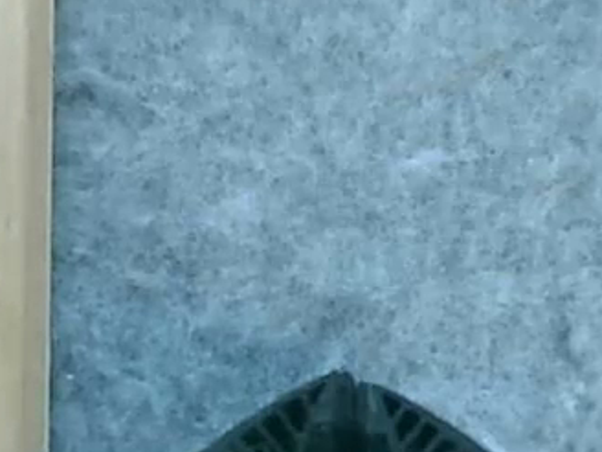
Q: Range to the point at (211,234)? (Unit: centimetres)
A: 15.2 cm.
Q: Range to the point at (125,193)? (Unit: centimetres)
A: 15.7 cm.
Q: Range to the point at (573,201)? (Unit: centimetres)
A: 13.8 cm.
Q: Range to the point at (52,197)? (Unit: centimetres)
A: 16.1 cm.
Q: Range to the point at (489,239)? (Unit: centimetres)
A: 14.0 cm.
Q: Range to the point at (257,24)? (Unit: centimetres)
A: 15.8 cm.
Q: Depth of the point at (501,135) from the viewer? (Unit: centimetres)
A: 14.3 cm.
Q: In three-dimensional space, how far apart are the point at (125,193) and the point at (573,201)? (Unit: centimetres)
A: 8.1 cm.
